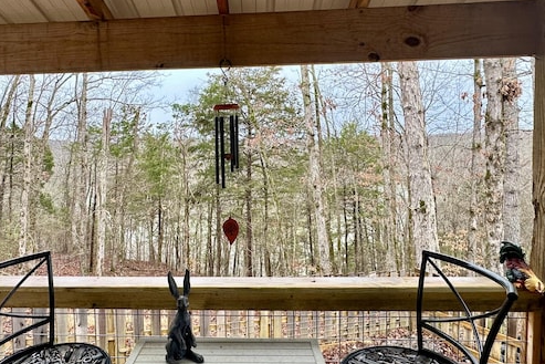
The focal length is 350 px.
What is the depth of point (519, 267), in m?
1.820
